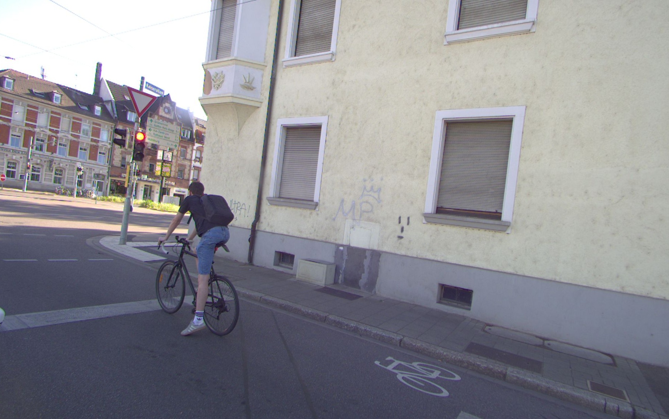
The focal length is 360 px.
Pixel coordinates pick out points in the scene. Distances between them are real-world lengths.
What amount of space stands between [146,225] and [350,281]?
1414cm

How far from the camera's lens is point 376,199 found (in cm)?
737

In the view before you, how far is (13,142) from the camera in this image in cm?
4638

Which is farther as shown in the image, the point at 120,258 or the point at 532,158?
the point at 120,258

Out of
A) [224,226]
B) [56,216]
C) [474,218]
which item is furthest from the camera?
[56,216]

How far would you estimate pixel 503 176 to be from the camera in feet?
20.7

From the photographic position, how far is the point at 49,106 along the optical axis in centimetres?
4790

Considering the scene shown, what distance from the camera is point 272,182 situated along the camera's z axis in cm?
894

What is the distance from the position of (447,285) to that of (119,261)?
23.3ft

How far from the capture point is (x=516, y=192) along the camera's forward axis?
19.7 feet

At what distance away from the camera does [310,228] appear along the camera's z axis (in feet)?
27.0

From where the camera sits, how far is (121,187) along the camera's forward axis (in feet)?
219

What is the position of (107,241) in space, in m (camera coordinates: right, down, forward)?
(-6.69, 0.92, 10.59)

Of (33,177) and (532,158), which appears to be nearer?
(532,158)

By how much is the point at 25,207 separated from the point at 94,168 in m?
41.2

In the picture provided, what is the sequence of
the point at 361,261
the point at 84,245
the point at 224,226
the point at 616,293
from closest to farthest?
the point at 224,226 → the point at 616,293 → the point at 361,261 → the point at 84,245

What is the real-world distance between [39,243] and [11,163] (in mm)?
50576

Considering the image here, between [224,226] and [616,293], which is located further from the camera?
[616,293]

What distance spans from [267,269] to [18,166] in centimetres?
5441

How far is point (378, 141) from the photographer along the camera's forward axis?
745cm

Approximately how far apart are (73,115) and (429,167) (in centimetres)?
5951

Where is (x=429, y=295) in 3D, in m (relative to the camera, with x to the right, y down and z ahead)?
(1.77, 1.53, 6.55)

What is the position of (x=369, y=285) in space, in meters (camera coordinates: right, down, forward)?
(0.72, 1.49, 7.23)
